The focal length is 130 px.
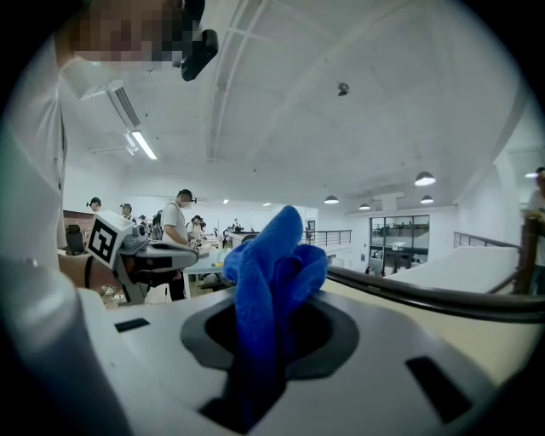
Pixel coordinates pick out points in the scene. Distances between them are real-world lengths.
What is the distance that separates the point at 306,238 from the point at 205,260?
4.837 metres

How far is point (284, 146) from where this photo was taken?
3358 mm

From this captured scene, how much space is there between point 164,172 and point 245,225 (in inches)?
137.90

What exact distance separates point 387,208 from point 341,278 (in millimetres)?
5799

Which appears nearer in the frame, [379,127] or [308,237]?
[379,127]

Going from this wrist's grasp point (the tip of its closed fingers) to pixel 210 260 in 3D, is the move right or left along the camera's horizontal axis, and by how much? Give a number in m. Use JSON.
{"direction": "left", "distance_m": 0.835}

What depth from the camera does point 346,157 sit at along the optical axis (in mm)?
3486

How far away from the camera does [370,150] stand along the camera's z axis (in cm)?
290.6

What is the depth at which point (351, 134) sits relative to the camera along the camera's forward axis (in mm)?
2601

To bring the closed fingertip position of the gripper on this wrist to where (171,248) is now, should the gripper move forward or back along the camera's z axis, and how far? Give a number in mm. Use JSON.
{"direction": "forward", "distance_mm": 101}

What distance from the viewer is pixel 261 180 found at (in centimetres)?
422.0

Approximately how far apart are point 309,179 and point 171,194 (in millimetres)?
4939

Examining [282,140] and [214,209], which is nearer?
[282,140]

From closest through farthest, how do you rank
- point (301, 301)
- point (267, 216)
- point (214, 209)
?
point (301, 301) → point (214, 209) → point (267, 216)

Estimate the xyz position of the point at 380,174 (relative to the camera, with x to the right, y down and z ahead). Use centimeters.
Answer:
(396.6, -167.1, 385.0)

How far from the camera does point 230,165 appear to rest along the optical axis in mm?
3904

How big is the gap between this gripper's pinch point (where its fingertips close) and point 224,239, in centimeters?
309.7

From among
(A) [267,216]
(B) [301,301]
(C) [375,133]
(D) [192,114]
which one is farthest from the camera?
(A) [267,216]

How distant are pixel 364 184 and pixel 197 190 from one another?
6.407 m

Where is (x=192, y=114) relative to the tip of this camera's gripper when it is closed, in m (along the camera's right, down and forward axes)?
(-1.658, -2.206, 1.824)

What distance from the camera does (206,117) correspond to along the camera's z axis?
2.069 m

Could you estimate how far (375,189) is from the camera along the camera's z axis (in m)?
4.764

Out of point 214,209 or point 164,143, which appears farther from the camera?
point 214,209

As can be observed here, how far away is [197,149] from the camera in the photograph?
122.15 inches

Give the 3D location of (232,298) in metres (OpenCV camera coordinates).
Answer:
(-0.026, 0.050, 0.072)

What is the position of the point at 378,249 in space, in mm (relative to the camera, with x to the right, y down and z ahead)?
(4990, 1392, 5066)

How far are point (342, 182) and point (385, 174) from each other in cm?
170.6
